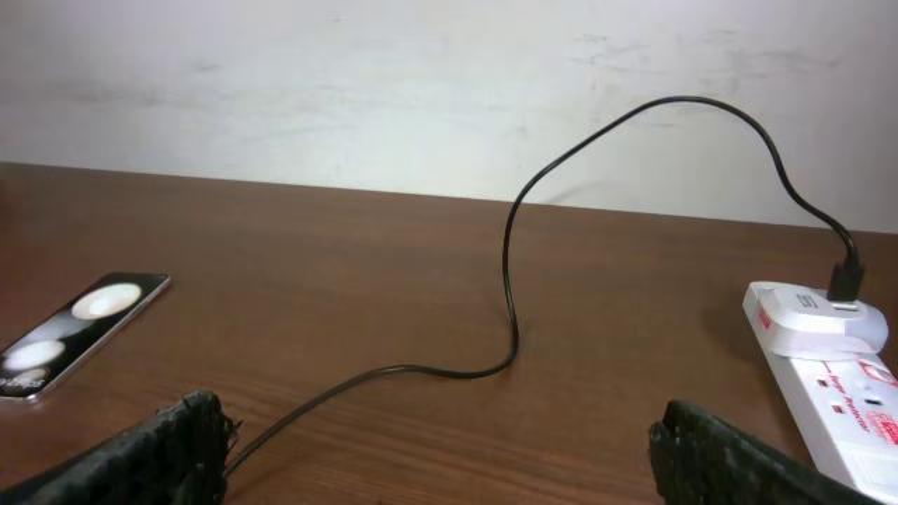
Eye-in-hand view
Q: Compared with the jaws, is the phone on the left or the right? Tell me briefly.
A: left
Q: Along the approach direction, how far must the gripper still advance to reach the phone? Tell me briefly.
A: 22.9 centimeters ahead.
